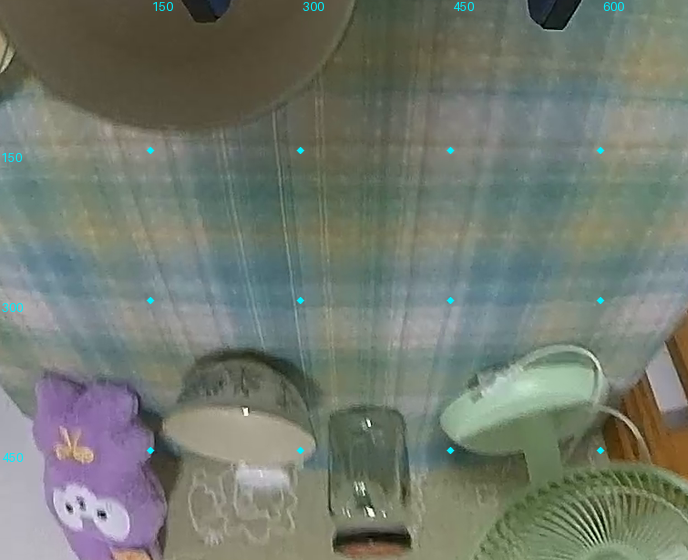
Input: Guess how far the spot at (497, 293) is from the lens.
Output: The depth is 16.0 inches.
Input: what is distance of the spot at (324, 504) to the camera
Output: 24.3 inches.
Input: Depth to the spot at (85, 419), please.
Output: 19.9 inches.
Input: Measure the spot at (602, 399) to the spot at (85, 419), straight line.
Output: Straight line: 20.5 inches.
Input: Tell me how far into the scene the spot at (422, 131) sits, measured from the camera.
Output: 11.6 inches or so.
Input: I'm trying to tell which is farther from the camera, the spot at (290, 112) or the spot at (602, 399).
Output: Probably the spot at (602, 399).
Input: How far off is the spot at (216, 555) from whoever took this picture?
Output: It's about 22.6 inches away.
